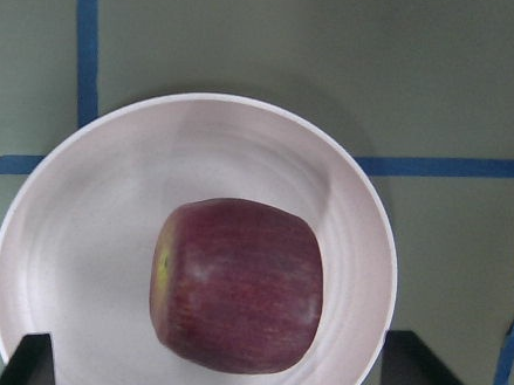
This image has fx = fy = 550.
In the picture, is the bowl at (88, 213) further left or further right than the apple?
left
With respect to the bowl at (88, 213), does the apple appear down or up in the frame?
down
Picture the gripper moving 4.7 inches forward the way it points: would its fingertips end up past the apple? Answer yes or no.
Yes.
